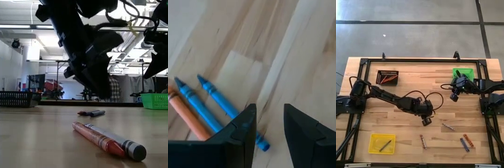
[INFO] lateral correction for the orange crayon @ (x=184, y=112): left
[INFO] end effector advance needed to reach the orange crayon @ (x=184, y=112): 0.02m
